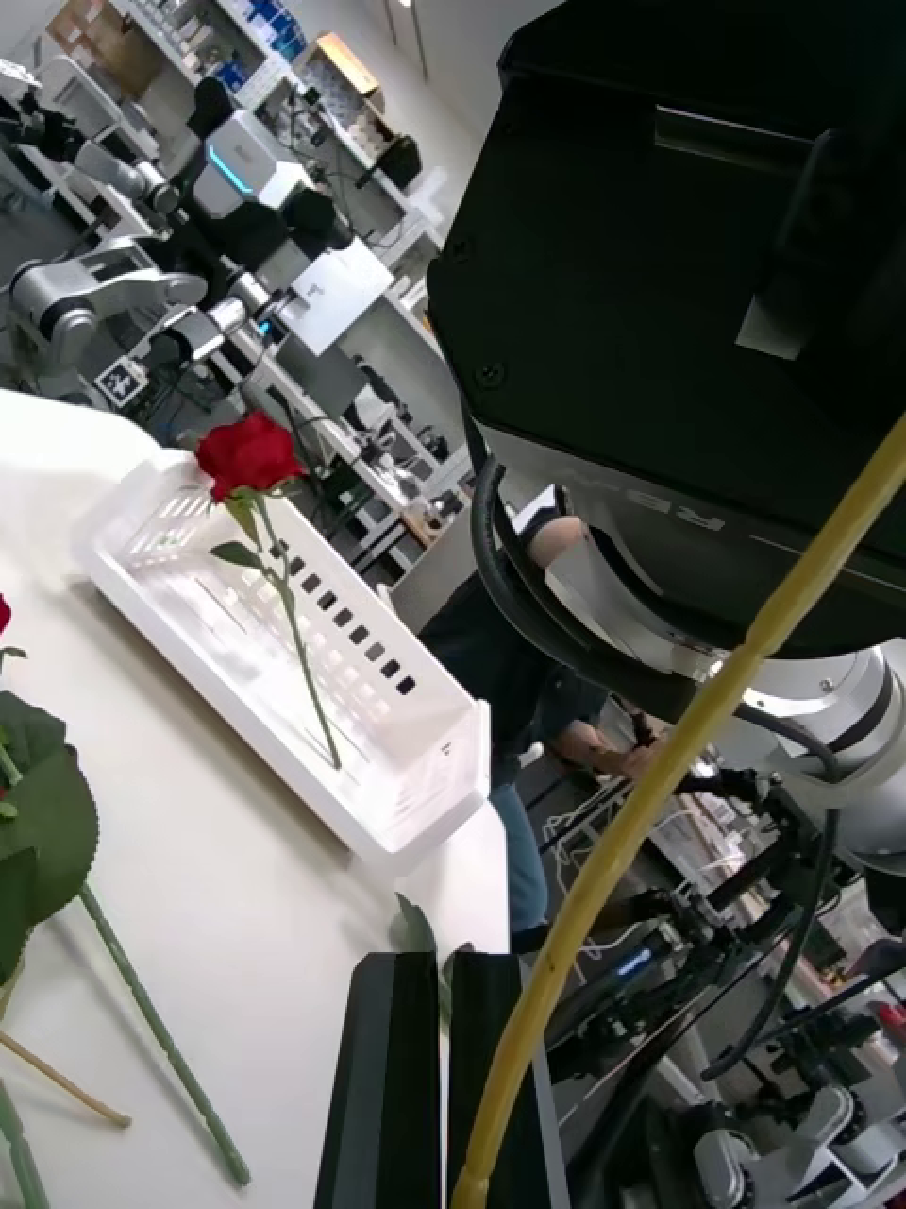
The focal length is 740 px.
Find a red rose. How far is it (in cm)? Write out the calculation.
Location: (255, 450)
Opposite edges: (207, 473), (291, 439)
Size in the image = √((291 − 207)² + (473 − 439)²) = 91 px
Actual size ≈ 7.4 cm
Distance = focal length × actual size ÷ size in the image = 740 × 7.4 ÷ 91 = 60.2 cm
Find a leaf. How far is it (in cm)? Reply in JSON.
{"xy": [55, 807], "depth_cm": 29.5}
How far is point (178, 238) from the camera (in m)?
1.945
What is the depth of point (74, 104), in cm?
524.5
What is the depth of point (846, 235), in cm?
8.3
